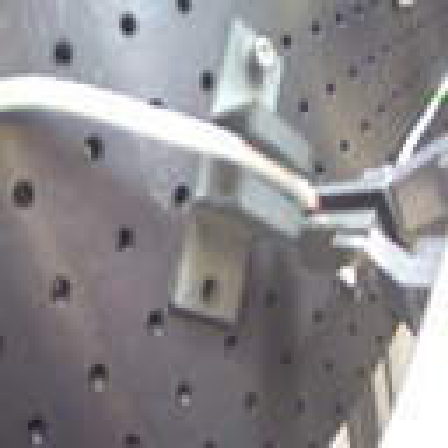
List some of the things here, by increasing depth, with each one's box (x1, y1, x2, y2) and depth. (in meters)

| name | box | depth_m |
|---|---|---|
| white cable | [0, 77, 318, 210] | 0.088 |
| metal screw | [252, 38, 276, 74] | 0.145 |
| white cable | [396, 77, 448, 168] | 0.227 |

